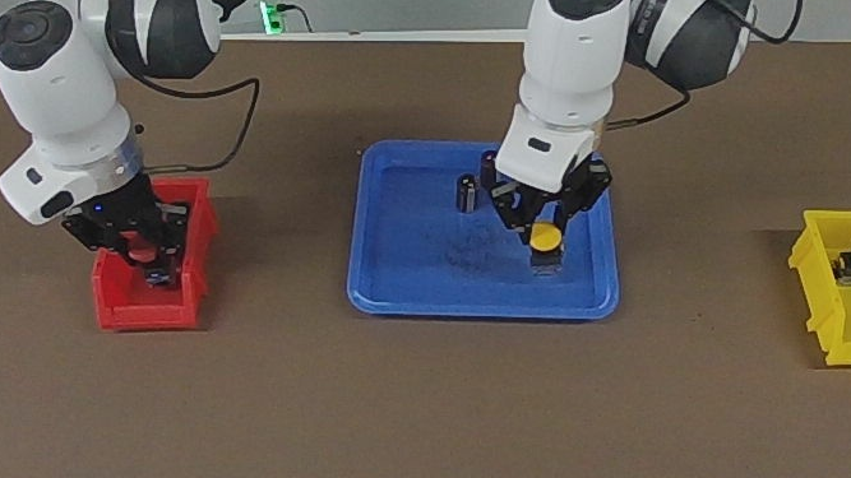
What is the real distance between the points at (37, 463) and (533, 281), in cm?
60.1
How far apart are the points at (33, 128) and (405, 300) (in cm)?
45.3
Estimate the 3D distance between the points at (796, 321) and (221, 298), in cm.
71.2
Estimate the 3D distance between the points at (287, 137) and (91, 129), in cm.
42.9
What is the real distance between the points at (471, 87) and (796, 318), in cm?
55.5
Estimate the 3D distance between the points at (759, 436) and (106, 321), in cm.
76.6
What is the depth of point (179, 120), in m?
1.140
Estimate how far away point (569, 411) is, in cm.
90.0
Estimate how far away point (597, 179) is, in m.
0.858
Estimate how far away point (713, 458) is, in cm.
87.1
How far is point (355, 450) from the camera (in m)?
0.868
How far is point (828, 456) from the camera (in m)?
0.871
